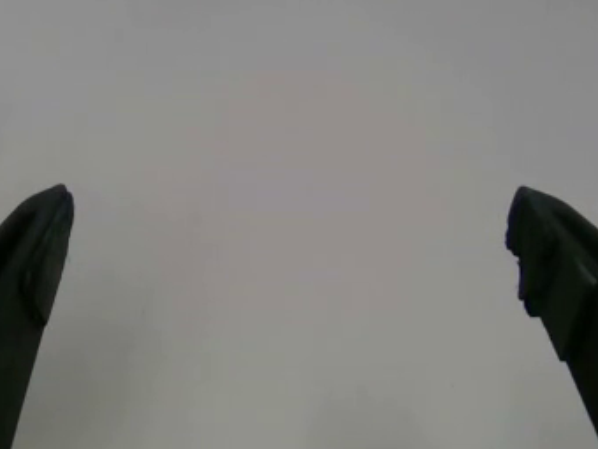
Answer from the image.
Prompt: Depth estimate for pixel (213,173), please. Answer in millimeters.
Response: Estimated at 391mm.

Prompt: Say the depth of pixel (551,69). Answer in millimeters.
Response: Roughly 461mm.

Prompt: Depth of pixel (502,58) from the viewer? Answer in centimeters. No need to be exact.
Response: Its depth is about 46cm.

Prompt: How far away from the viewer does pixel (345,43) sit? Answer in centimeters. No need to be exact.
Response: 47cm or so.

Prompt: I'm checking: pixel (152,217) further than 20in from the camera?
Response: No.

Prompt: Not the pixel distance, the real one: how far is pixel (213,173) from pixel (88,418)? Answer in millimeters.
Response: That's roughly 174mm.

